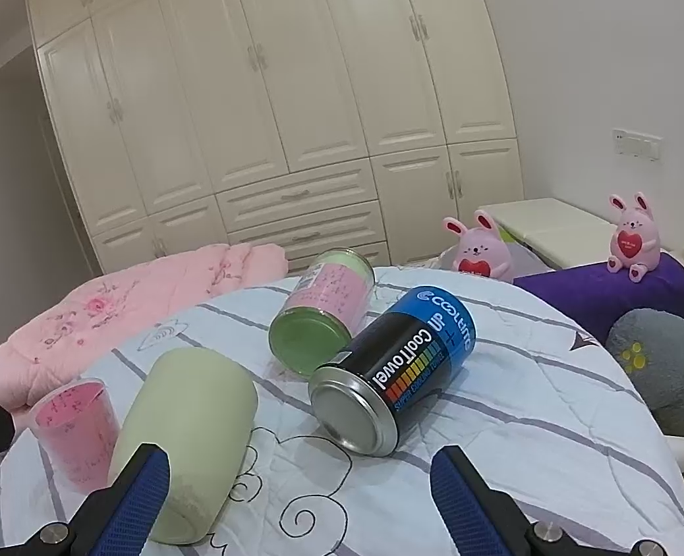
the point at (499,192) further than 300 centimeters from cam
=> No.
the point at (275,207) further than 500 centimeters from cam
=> No.
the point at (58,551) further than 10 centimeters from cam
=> No.
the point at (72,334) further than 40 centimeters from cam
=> Yes.
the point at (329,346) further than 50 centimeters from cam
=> No.
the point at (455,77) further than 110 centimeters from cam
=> Yes.
